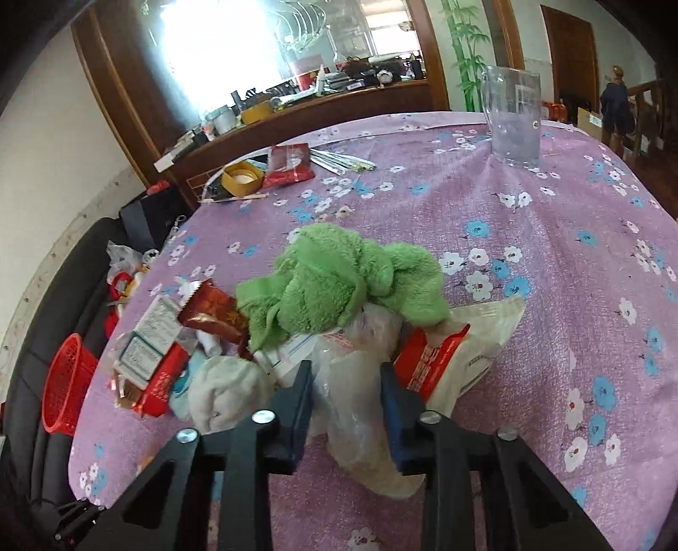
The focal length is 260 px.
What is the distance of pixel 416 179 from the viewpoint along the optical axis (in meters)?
0.30

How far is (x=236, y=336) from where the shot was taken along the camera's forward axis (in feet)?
0.63

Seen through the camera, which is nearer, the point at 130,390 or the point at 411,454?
the point at 411,454

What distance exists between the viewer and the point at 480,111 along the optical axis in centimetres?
62.0

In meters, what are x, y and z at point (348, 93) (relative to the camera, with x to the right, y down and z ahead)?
(0.014, -0.574, 0.561)

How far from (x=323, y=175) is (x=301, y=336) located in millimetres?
303

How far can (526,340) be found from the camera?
0.14 metres

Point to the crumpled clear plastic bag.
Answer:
[348,382]

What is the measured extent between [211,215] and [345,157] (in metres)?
0.27

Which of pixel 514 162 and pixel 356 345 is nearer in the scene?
pixel 356 345

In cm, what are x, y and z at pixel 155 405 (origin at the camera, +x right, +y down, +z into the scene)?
(-15.4, 8.7, 15.9)

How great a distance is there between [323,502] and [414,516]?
5.3 centimetres

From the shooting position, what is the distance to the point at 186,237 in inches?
15.53

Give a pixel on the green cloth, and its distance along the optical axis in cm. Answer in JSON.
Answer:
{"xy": [335, 280], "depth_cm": 13.8}

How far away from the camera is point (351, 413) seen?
0.10 m

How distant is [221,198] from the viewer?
0.42 metres

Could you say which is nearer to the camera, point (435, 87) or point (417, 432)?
point (417, 432)

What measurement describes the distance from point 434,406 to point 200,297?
0.19 metres

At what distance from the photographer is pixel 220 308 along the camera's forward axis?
0.624 feet
